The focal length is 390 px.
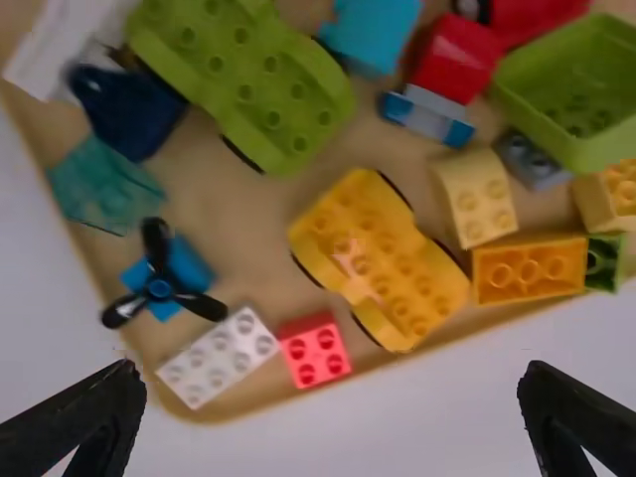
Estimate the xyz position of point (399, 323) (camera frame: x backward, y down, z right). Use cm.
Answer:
(-20.7, 4.3, 3.9)

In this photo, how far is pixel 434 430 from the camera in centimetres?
25.8

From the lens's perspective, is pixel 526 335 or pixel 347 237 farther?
pixel 526 335

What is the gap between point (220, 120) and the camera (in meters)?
0.172

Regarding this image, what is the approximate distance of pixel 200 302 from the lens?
0.620ft

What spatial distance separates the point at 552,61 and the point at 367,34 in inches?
3.94

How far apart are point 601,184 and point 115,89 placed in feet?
0.778

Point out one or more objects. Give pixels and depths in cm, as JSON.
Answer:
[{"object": "red brick", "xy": [316, 351], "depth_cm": 20.9}]

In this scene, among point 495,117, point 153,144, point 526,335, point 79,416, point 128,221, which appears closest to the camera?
point 79,416

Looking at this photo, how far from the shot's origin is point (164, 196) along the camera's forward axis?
19.7 cm

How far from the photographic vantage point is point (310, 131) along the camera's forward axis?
0.177m

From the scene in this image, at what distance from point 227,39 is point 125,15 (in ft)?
0.137

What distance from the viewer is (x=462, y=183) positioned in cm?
19.7

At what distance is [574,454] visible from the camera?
80 millimetres

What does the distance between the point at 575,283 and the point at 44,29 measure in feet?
0.891

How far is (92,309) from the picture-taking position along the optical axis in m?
0.211

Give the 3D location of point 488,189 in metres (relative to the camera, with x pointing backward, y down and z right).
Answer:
(-0.198, -0.027, 0.083)

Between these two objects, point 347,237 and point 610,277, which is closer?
point 347,237
